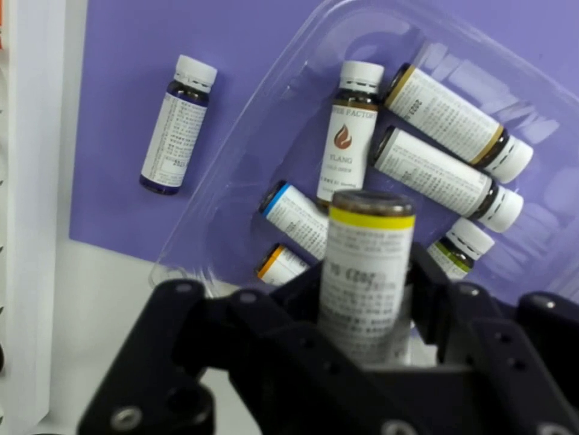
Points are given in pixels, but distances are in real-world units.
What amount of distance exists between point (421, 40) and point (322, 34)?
53mm

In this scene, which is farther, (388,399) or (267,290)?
(267,290)

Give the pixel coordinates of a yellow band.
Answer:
(372, 219)

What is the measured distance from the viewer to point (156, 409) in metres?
0.082

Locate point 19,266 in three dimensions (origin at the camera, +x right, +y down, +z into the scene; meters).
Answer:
(-0.171, 0.031, 0.282)

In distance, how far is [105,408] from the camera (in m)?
0.082

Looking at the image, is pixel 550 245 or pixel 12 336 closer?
pixel 550 245

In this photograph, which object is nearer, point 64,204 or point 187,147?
point 187,147

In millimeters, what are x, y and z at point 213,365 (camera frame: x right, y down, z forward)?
(-16, 31, 94)

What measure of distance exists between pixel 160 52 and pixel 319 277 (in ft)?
0.627

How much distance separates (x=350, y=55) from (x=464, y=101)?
6.7 centimetres

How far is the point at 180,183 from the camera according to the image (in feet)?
0.874

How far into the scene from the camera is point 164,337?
0.340 ft

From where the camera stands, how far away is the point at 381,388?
3.11 inches

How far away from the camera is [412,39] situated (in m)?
0.238

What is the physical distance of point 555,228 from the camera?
24.3cm

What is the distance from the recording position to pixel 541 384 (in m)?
0.082

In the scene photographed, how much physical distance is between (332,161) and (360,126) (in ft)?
0.076
